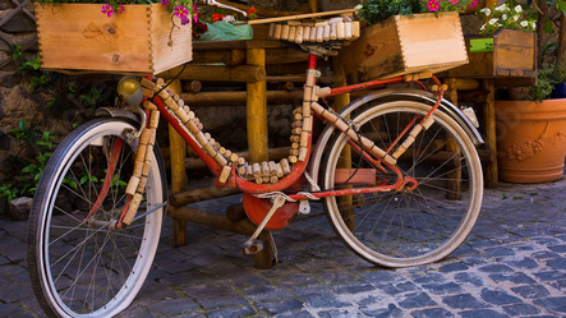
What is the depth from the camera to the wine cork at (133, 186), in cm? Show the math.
Opposite edges: (136, 176), (129, 194)
Physical size across the line of sight ≈ 7.2 cm
Size in pixels = √((136 - 129)² + (194 - 176)²) = 19 px
Focal length ≈ 550 px
Distance = focal length × physical size / size in pixels = 550 × 7.2 / 19 = 208.4 cm
